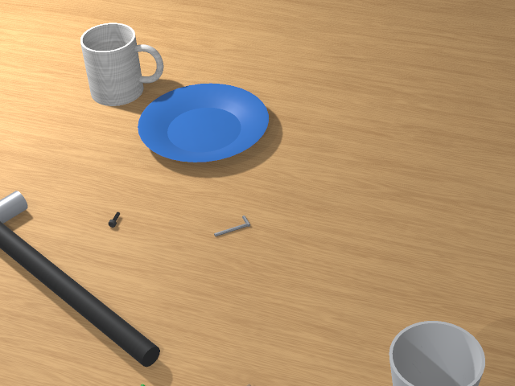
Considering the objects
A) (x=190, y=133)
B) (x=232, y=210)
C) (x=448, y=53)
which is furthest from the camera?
(x=448, y=53)

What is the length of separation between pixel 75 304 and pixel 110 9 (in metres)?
0.68

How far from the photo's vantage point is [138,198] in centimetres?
122.5

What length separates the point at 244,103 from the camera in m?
1.35

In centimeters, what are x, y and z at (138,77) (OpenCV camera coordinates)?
(-17.2, -16.6, 137.8)

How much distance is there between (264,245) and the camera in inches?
45.16

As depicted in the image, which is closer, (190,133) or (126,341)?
(126,341)

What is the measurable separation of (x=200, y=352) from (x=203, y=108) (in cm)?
43.9

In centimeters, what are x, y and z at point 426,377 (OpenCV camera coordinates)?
(16.6, 18.1, 94.0)

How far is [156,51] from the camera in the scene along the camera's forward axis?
1.35m

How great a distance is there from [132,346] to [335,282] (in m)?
0.24

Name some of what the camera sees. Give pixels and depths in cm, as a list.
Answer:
- mug (116, 66): 133.8 cm

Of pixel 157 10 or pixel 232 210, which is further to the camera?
pixel 157 10

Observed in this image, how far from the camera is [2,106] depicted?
1.39 m

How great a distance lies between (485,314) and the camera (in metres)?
1.05

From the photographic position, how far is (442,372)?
932 mm

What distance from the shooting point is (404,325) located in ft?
3.42

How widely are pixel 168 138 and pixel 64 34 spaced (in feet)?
1.14
